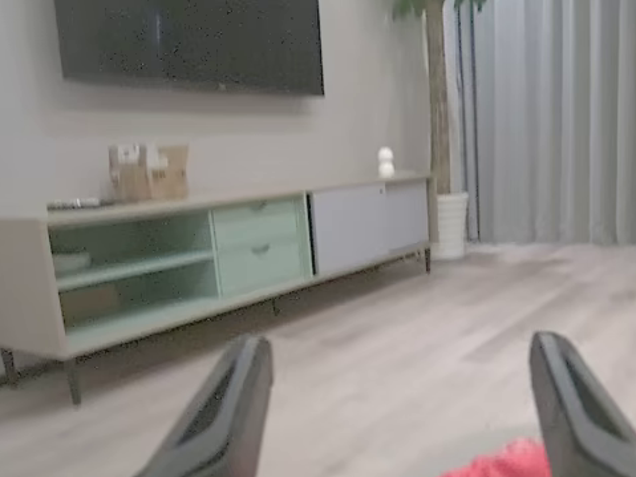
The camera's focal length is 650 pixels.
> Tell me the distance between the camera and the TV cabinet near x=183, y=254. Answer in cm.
Estimated at 210 cm.
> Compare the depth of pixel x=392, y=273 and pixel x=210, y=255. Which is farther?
I think pixel x=392, y=273.
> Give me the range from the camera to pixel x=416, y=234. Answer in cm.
I'd say 306 cm.
